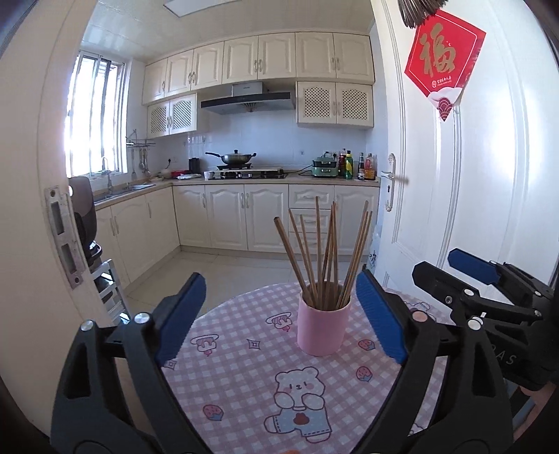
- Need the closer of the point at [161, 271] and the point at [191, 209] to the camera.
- the point at [161, 271]
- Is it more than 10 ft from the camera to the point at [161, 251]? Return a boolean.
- false
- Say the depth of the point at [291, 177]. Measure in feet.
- 6.5 ft
